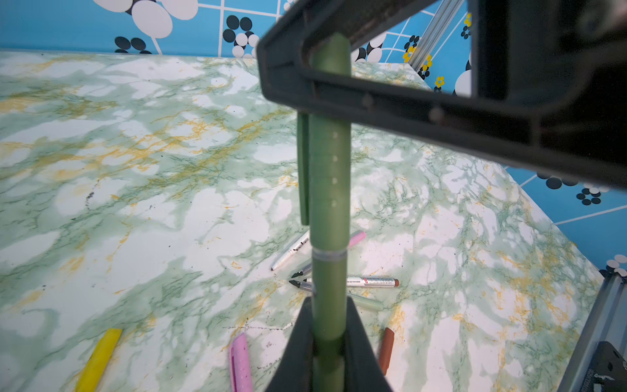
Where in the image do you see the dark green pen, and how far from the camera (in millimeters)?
(329,288), 63 millimeters

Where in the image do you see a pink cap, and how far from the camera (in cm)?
[240,363], 20.4 cm

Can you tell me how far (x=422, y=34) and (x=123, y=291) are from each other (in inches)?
35.56

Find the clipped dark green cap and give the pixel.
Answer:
[331, 176]

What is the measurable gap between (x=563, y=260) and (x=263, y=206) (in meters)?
0.592

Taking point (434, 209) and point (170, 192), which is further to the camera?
point (434, 209)

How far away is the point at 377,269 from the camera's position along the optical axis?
12.09 inches

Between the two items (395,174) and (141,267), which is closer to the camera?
(141,267)

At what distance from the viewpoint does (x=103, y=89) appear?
321mm

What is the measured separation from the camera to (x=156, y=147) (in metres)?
0.299

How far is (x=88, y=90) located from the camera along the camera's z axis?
12.32 inches

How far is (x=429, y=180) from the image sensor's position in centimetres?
44.0

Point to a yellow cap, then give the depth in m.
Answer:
(98, 360), 0.180 m

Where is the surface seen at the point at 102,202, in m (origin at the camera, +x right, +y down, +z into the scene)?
(-0.248, 0.020, 0.246)

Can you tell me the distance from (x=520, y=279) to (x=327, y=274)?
48.1 centimetres

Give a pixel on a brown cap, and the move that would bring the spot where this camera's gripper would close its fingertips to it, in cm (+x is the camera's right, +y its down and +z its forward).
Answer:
[387,350], offset (7.2, 12.7, 15.5)

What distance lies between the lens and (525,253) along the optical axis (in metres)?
0.418

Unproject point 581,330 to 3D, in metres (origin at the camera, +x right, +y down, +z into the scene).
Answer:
(0.423, 0.227, 0.361)

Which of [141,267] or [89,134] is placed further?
[89,134]

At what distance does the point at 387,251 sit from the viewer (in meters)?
0.327

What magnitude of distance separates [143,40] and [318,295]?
21.06 inches

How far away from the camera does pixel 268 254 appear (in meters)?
0.272
